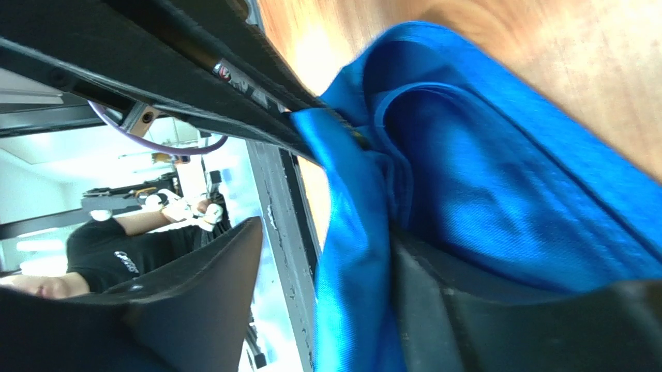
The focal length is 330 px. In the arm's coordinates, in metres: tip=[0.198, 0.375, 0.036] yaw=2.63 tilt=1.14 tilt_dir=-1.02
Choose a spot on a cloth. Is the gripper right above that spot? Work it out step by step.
Cloth: at (483, 171)
Where the gripper would land: (368, 211)
Gap right in the picture ≈ 0.057 m
Gap up in the picture ≈ 0.040 m
Picture right, in the arm's axes = (cos(yaw), sin(yaw)) = (cos(2.63), sin(2.63)) = (-0.872, 0.490)
Picture up, in the arm's axes = (-sin(yaw), cos(yaw)) = (-0.490, -0.872)
Move = gap right × picture right + gap up × picture up = 0.057 × (-0.872, 0.490) + 0.040 × (-0.490, -0.872) = (-0.069, -0.007) m
New position = tip + move = (0.198, 0.375) + (-0.069, -0.007) = (0.129, 0.368) m
Length of the move = √((-0.069)² + (-0.007)²) = 0.069 m
Lined up (within 0.02 m)? 0.069 ≥ 0.02, so no
